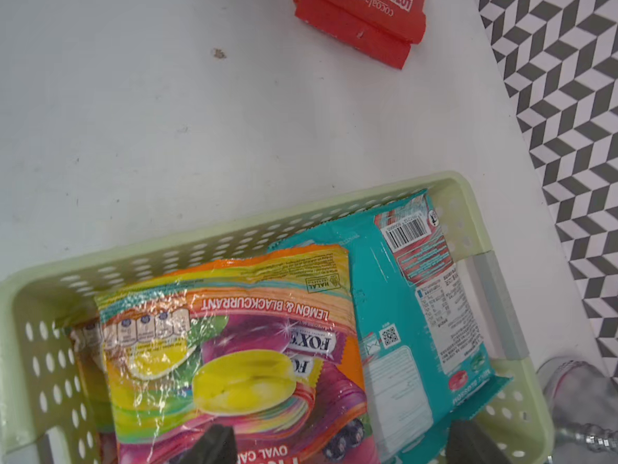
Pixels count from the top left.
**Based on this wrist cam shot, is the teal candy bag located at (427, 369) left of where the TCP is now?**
no

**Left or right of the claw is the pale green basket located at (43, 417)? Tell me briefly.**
Left, no doubt.

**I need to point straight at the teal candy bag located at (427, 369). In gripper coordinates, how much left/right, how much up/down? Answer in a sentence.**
To center the teal candy bag located at (427, 369) on the tool axis, the gripper moves 7.1 cm to the right and 10.8 cm down.

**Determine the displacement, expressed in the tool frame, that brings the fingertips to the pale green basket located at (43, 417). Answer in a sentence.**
Move the gripper 12.7 cm to the left, 4.8 cm down and 4.0 cm forward.

